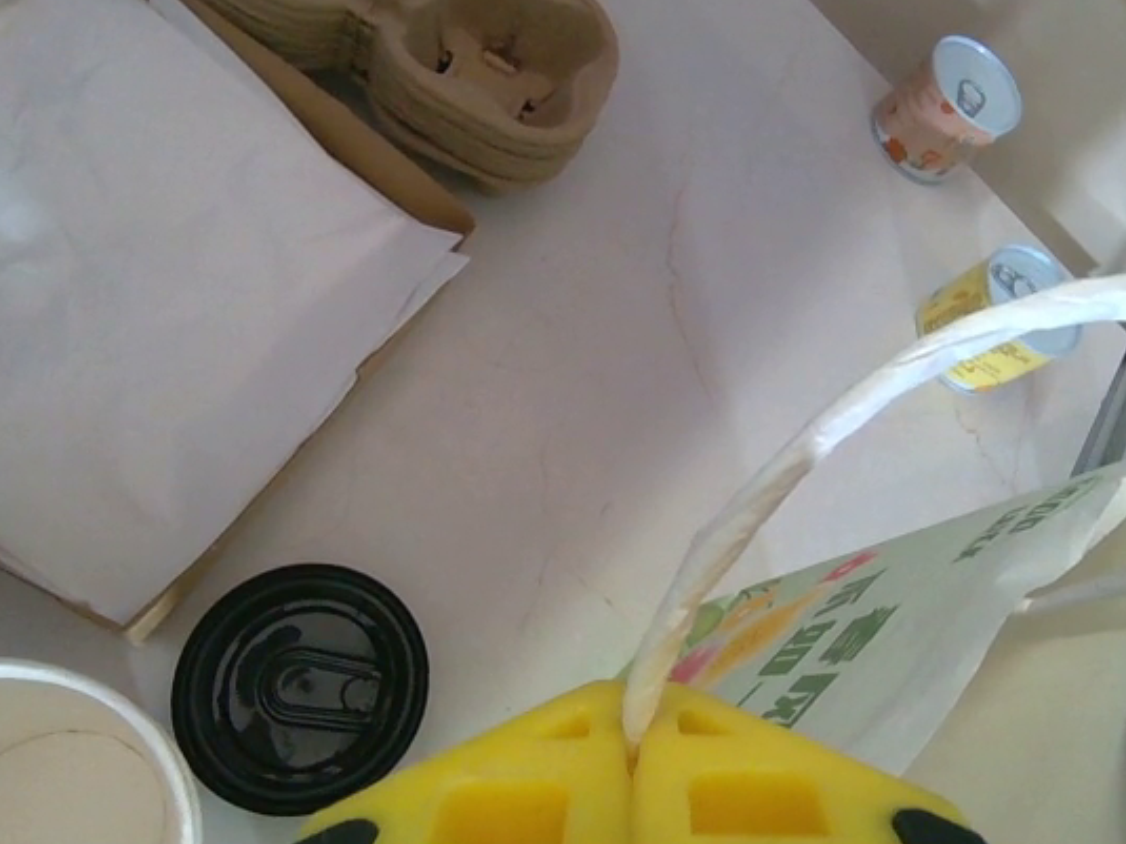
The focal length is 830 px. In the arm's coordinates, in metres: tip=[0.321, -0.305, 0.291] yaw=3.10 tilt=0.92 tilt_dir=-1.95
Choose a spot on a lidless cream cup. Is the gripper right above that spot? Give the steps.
Lidless cream cup: at (43, 802)
Going straight down, the gripper lands at: (369, 758)
Offset right in the picture ~ -0.100 m
Offset up in the picture ~ -0.013 m
Picture right, in the arm's axes = (cos(yaw), sin(yaw)) = (cos(3.10), sin(3.10)) = (-0.999, 0.042)
Picture up, in the arm's axes = (-sin(yaw), cos(yaw)) = (-0.042, -0.999)
Move = offset right * picture right + offset up * picture up = -0.100 * (-0.999, 0.042) + (-0.013) * (-0.042, -0.999) = (0.100, 0.009) m
New position = tip + move = (0.321, -0.305) + (0.100, 0.009) = (0.421, -0.296) m
Length of the move = sqrt(0.100**2 + 0.009**2) = 0.100 m
Lined up (within 0.02 m)? 0.100 >= 0.02, so no
